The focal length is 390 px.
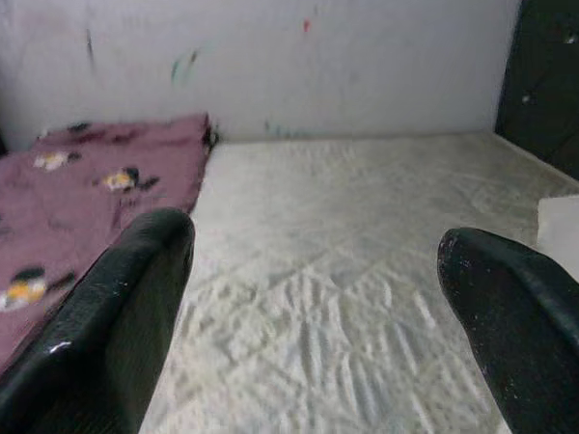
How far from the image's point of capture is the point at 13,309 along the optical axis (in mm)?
658

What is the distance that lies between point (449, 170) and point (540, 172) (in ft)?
0.849

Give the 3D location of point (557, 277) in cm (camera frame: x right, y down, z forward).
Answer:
(4.7, 1.1, 6.8)

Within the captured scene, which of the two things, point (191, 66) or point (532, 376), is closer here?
point (532, 376)

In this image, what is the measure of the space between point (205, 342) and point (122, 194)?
596mm

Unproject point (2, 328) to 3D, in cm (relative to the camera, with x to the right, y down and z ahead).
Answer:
(-45.4, 17.6, 61.7)

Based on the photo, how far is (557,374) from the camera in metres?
0.061

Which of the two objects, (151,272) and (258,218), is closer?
(151,272)

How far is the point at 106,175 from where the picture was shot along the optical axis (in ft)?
3.755

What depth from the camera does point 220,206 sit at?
0.996 metres

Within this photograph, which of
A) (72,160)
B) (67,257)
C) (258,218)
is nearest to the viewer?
(67,257)

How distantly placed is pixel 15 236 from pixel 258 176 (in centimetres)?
61.6

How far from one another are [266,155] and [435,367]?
3.019 feet

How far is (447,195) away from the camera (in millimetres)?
1020

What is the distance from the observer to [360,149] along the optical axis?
1.354m

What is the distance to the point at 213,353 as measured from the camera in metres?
0.584

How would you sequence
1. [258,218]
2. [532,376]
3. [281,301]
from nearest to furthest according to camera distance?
1. [532,376]
2. [281,301]
3. [258,218]

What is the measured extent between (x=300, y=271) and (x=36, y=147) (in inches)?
44.18

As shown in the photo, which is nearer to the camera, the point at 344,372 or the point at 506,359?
the point at 506,359

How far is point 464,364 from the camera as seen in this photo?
548mm

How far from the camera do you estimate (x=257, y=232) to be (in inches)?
34.74

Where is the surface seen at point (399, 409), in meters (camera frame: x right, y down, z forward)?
(0.140, 0.245, 0.493)

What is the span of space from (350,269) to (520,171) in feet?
2.387
